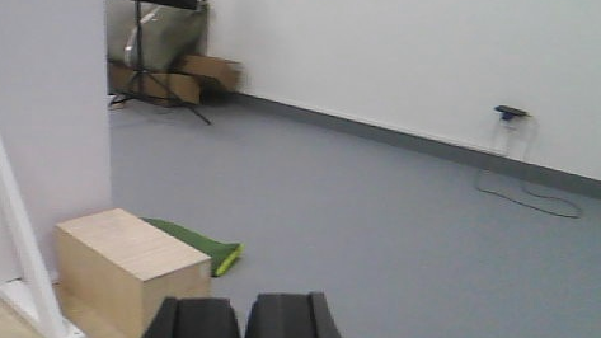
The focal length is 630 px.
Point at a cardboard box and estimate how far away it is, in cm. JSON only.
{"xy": [121, 264], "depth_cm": 175.1}
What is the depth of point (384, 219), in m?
2.892
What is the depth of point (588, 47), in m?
3.306
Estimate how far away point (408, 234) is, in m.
2.734
